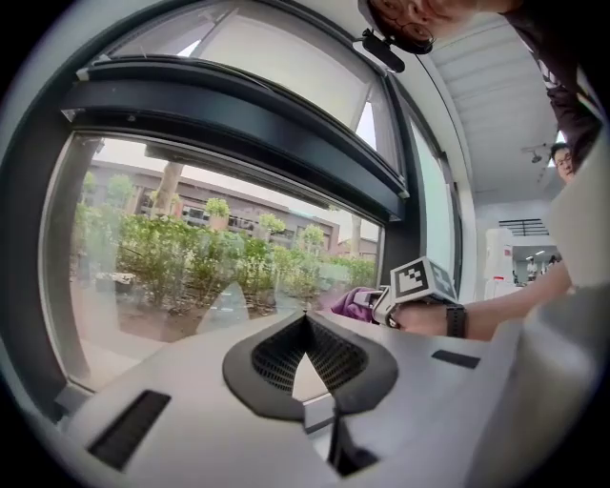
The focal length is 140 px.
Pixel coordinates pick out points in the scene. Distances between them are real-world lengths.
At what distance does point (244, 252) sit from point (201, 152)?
7.38 inches

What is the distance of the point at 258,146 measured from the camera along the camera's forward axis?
178mm

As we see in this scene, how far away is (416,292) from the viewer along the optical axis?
159 millimetres

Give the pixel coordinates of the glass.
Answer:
(192,249)

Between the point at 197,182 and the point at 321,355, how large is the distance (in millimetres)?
299

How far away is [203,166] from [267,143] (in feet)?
0.423

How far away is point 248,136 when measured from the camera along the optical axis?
0.161 metres

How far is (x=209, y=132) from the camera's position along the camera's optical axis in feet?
0.480

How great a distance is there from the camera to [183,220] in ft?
0.672

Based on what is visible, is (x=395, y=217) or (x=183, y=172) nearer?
(x=183, y=172)

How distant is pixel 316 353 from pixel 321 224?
0.916ft

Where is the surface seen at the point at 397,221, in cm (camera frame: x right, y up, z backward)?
(28.2, 6.4, -39.2)

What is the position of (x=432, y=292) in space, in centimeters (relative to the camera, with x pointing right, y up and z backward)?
(16.1, -6.3, -14.2)

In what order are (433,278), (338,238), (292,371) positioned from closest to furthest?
(292,371) → (433,278) → (338,238)

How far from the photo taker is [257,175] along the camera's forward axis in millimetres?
238

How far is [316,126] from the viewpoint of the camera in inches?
7.69

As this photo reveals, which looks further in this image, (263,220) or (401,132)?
(401,132)

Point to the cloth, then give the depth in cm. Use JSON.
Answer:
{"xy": [352, 304], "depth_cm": 29.8}

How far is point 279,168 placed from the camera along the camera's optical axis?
0.733 ft
